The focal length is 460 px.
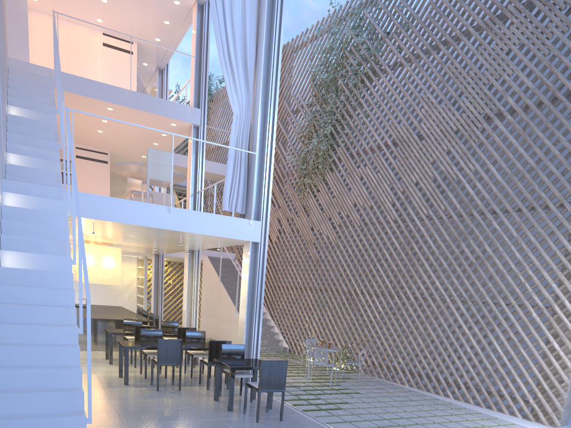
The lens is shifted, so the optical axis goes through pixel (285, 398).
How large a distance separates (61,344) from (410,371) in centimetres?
348

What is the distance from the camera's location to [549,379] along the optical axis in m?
3.65

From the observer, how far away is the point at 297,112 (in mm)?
6170

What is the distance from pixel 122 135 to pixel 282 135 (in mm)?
2182

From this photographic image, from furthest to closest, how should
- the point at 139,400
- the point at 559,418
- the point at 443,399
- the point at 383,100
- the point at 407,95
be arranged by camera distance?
the point at 383,100, the point at 407,95, the point at 443,399, the point at 559,418, the point at 139,400

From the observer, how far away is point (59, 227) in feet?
9.36

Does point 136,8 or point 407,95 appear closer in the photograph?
point 407,95

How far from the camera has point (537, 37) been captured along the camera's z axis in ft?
11.8

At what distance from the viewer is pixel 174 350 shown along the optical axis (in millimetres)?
3595

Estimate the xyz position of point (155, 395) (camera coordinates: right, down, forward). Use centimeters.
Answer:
(-98, -2, 346)

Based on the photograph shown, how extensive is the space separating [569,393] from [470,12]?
3380 millimetres

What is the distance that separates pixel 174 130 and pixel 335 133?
1.89 m

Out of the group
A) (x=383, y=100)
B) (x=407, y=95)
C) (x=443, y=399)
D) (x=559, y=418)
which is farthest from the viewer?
(x=383, y=100)

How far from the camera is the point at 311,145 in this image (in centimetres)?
564

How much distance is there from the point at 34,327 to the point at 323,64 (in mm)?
5586

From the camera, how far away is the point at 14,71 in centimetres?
415

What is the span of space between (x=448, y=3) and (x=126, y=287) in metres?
6.55

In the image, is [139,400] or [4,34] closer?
[139,400]

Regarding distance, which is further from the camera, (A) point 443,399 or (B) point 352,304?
(B) point 352,304

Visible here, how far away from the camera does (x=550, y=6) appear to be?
3.44 m

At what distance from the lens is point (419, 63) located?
444cm

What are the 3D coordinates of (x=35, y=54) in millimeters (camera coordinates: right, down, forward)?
(-2911, -4009, 5352)

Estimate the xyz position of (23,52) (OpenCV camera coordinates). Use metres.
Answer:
(-2.55, -3.37, 4.47)
